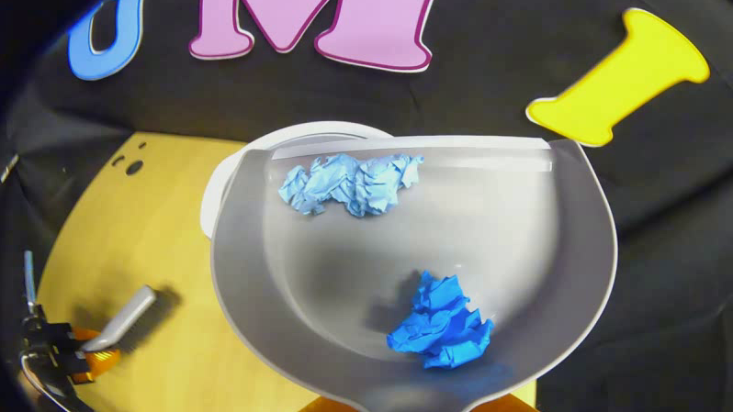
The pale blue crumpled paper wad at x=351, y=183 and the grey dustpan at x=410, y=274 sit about 7.2 cm from each other.
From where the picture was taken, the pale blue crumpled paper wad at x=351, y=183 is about 18.0 cm away.
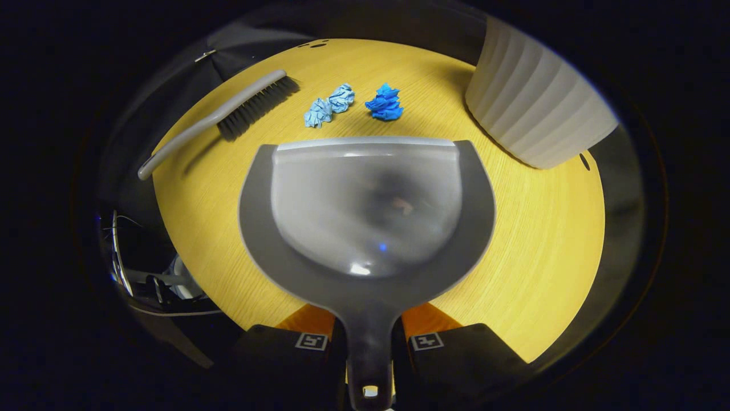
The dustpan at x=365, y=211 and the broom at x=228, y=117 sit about 22.8 cm from each other.
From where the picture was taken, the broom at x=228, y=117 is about 15.7 cm away.
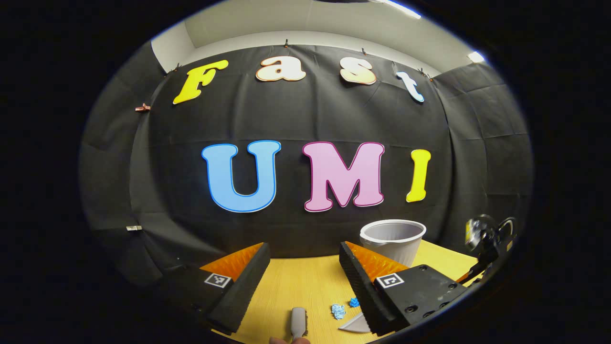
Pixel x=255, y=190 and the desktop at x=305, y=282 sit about 45.8 cm from each other.
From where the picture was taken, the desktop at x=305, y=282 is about 45.6 cm away.
